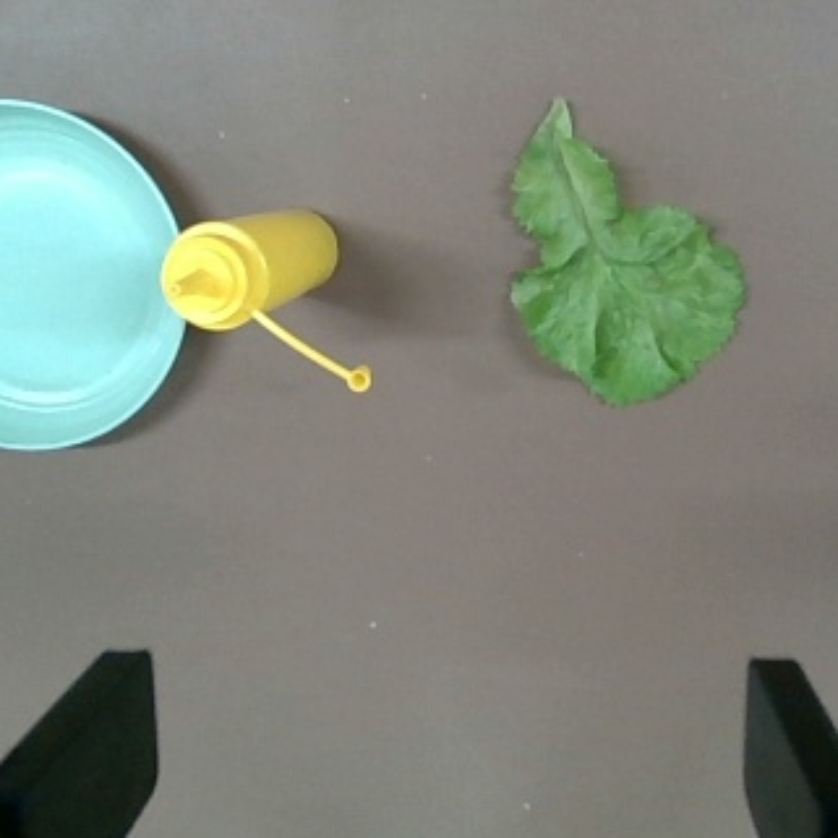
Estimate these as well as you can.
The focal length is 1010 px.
<question>For the leaf to end up at the yellow squeeze bottle, does it shift right or left?</question>
<answer>Left.</answer>
<question>Would the fingertips go beyond being level with the yellow squeeze bottle if the gripper moved 50cm the way it points?</question>
<answer>Yes.</answer>
<question>To widen the gap from the leaf, which vertical direction should the gripper move in the picture?</question>
<answer>Down.</answer>
